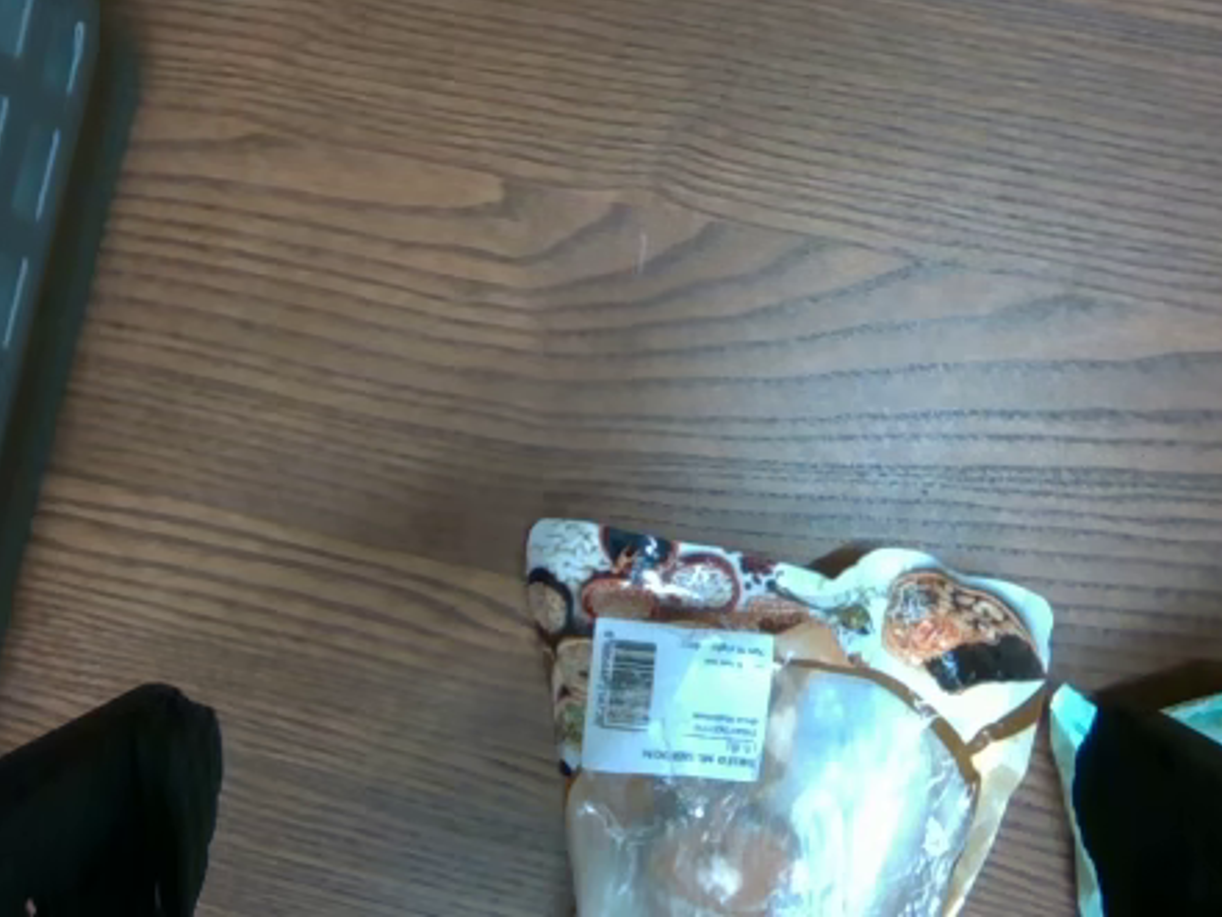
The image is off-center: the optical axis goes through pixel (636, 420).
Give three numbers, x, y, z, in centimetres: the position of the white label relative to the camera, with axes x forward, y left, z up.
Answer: 24.0, -1.1, -6.9
